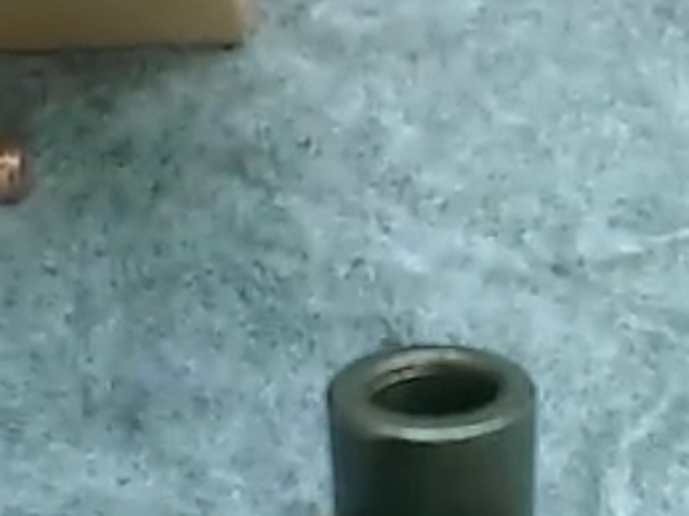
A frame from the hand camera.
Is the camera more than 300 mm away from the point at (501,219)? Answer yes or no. no
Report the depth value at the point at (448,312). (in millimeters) I'd estimate 177 mm.
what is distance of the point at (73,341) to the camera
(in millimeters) Its depth is about 184 mm.
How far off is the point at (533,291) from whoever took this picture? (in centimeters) The camera is 17.6 cm from the point at (533,291).
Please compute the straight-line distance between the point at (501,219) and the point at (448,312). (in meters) Close to 0.016 m.
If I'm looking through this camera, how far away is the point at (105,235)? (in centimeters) It's 18.8 cm away.
